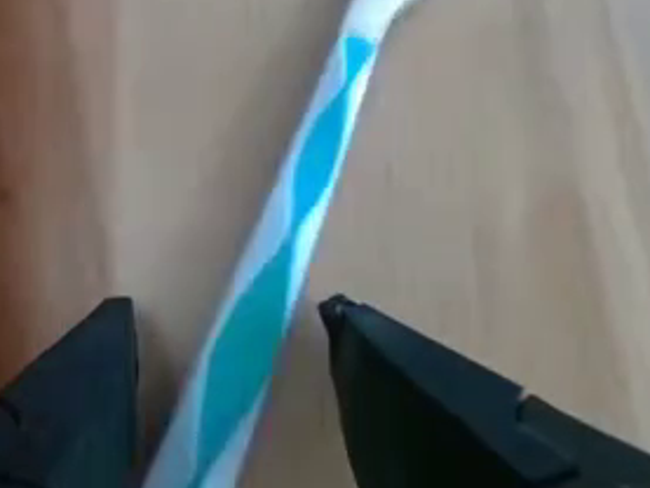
A straight line from the surface at (322, 432) to the surface at (202, 418) would be 1.7 cm long.
From the camera's viewpoint, the closer of the surface at (202, 418) and the surface at (489, 376) is the surface at (489, 376).
The distance separating the surface at (301, 193) and the surface at (489, 376) is roughly 4.4 cm.
The actual distance between the surface at (627, 256) and the surface at (202, 249) is close to 6.1 cm.
The camera is separated from the surface at (198, 435) by 10.8 cm.
From the lens, the surface at (627, 256) is about 12.0 cm away.
The z-distance from the camera to the surface at (301, 193) is 11.7 cm.
